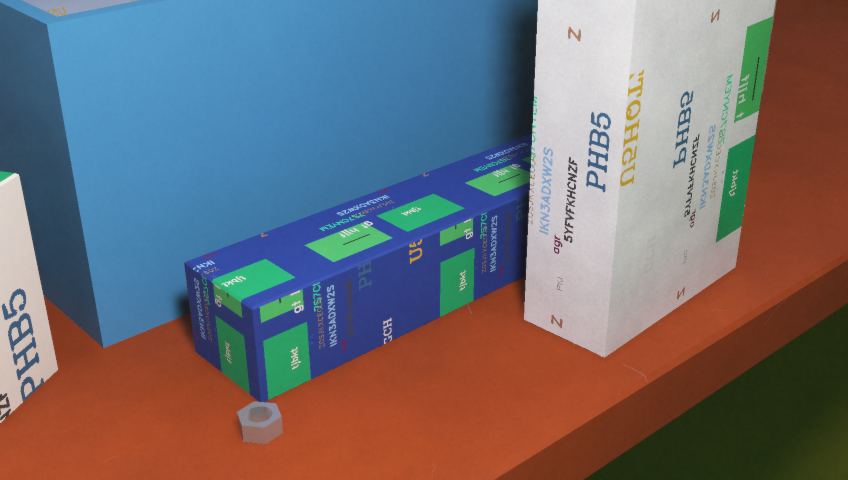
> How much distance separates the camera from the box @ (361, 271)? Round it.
approx. 0.36 m
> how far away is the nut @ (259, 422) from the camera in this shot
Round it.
approx. 0.33 m
